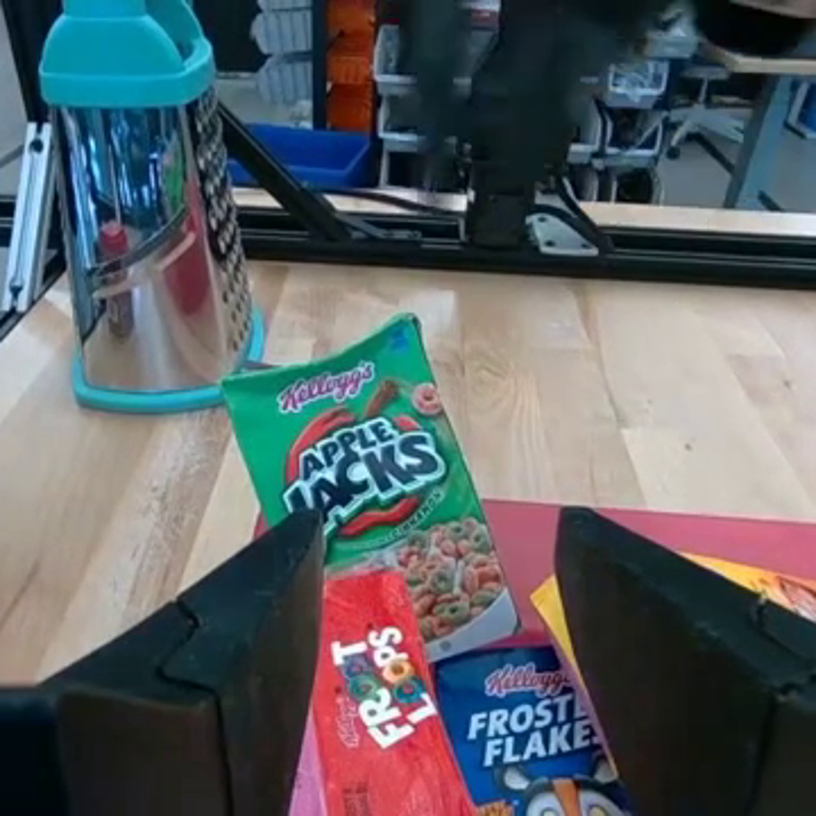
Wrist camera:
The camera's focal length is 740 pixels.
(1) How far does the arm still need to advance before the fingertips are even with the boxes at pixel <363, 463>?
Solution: 14 cm
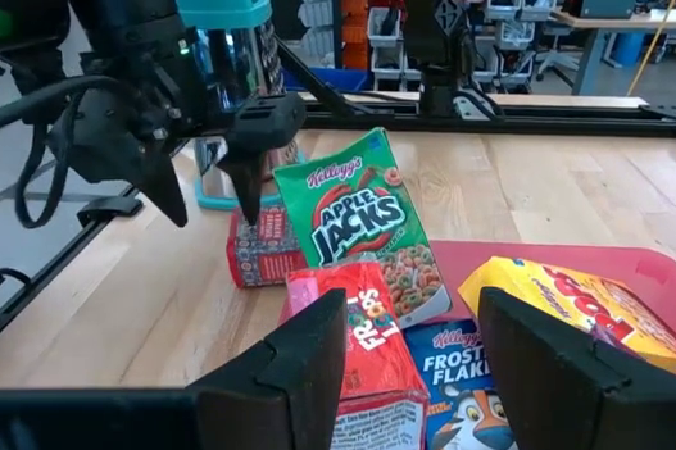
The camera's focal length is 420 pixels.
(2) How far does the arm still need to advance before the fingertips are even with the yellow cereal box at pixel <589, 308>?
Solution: 11 cm
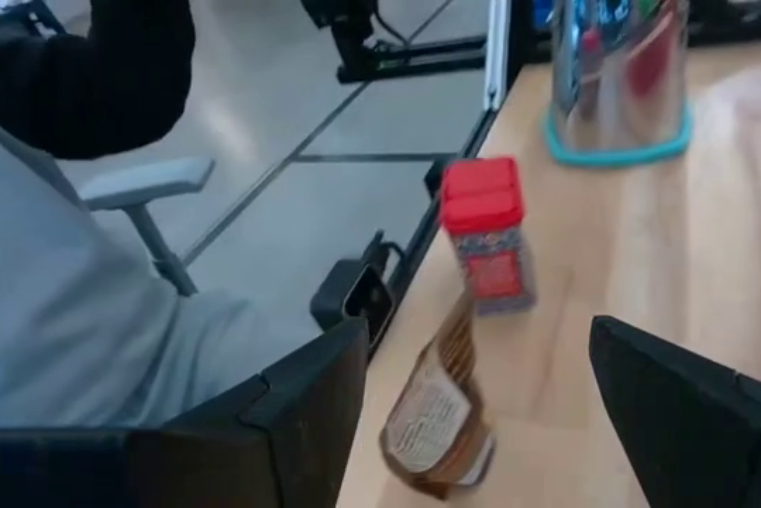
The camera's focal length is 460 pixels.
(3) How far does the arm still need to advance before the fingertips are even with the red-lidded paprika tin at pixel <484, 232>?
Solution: 15 cm
